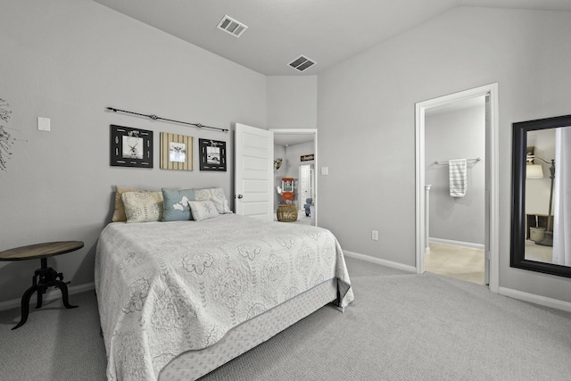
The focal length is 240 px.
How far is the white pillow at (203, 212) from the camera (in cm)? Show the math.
Opposite edges: (190, 210), (218, 210)
True size ≈ 31.4 cm
Size in pixels = 218 - 190 = 28 px
Distance from the camera = focal length * true size / size in pixels = 240 * 31.4 / 28 = 269.1 cm
